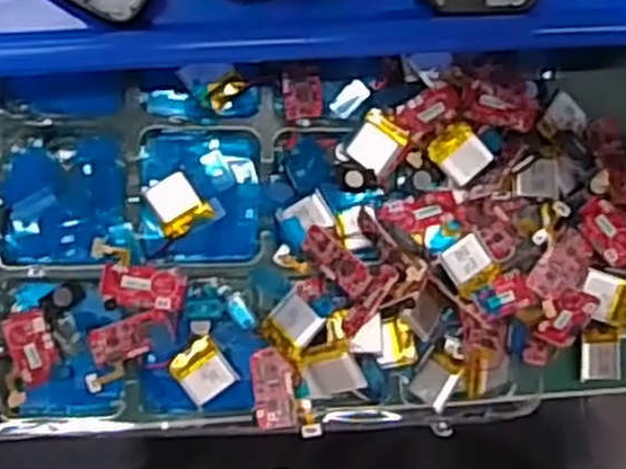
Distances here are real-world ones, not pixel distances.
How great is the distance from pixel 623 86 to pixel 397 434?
207 millimetres

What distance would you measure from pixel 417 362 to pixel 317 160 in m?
0.09

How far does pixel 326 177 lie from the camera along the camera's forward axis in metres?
0.33

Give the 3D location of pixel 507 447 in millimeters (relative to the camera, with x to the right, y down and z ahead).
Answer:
(102, 112, 455)

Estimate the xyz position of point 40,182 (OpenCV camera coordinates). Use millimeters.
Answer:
(-100, -19, 326)

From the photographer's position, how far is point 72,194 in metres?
0.33

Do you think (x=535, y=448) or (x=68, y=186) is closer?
(x=68, y=186)

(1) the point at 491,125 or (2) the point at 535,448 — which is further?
(2) the point at 535,448

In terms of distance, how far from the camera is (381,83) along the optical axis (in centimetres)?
33.7

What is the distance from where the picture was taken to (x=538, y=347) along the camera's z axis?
328 millimetres

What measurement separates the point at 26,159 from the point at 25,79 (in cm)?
2.9

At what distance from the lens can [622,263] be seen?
33.4 cm

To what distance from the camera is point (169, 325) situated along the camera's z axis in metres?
0.33

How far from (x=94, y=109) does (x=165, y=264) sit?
0.06m

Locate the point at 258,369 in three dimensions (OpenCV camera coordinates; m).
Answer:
(-0.020, 0.050, 0.323)

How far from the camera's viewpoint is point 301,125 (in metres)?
0.33

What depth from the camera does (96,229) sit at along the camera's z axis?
12.80 inches

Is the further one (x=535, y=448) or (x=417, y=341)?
(x=535, y=448)

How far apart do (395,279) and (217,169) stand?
7.8cm

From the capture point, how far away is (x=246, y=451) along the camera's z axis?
1.667 feet

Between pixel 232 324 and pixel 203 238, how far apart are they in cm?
3.4
